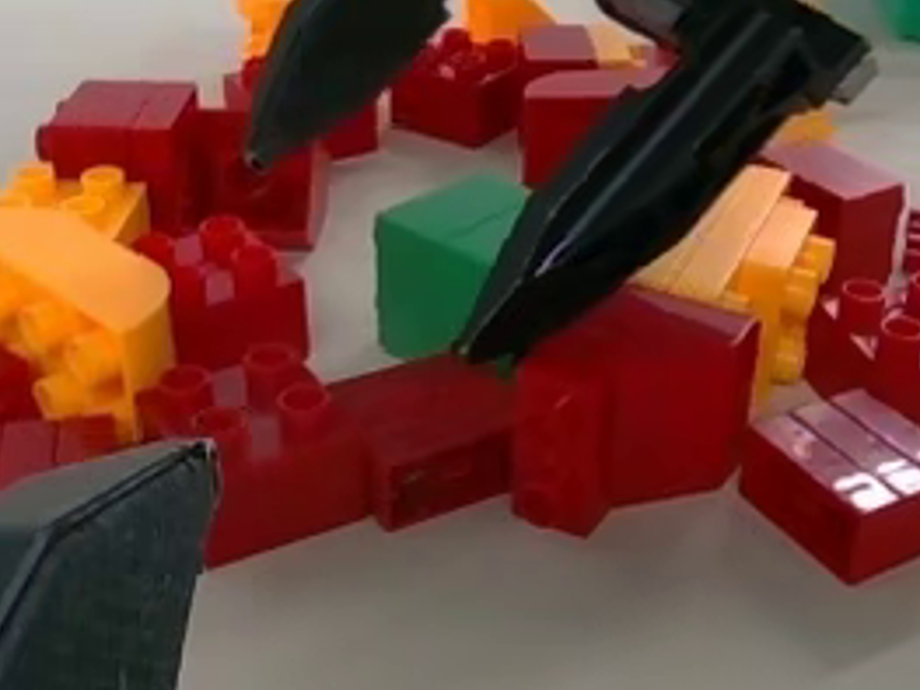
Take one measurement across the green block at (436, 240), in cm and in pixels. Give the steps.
Physical size ≈ 4.2 cm
Edges: (385, 349), (467, 175)
Size in the image = √((467 − 385)² + (349 − 175)²) = 192 px
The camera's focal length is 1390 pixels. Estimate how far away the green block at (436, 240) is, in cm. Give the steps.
Distance = focal length × physical size ÷ size in the image = 1390 × 4.2 ÷ 192 = 30.4 cm
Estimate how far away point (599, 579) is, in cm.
23.9
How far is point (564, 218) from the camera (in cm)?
23.4
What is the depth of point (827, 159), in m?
0.34
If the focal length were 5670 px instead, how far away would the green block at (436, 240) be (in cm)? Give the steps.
Distance = focal length × physical size ÷ size in the image = 5670 × 4.2 ÷ 192 = 124.0 cm
